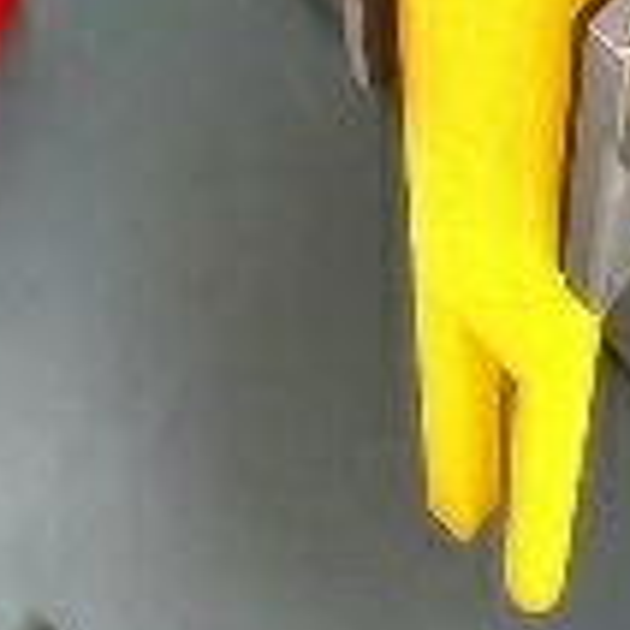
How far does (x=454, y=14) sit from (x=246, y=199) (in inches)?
9.93

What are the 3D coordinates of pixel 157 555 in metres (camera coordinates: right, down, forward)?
(-0.055, 0.064, 0.341)

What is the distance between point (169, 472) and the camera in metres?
0.349

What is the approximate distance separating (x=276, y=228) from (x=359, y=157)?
44 mm

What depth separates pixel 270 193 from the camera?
384mm

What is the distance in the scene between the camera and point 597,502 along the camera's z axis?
0.370 metres

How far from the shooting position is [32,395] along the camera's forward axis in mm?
350

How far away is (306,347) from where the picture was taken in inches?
14.53

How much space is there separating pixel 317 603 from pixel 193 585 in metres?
0.045

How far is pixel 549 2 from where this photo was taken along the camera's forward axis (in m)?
0.118

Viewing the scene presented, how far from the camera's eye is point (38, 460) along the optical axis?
1.130ft

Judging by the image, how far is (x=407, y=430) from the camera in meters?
0.368

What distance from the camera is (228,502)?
1.148 feet

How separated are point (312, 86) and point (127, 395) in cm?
12.5

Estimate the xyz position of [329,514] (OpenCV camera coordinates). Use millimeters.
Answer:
(6, 56, 354)

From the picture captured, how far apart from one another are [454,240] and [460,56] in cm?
3.5

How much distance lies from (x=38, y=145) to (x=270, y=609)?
0.525 feet

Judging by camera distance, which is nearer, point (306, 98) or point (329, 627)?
point (329, 627)

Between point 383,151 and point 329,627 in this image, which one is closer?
point 329,627

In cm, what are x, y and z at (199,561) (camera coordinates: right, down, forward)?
(-4.0, 6.6, 34.3)
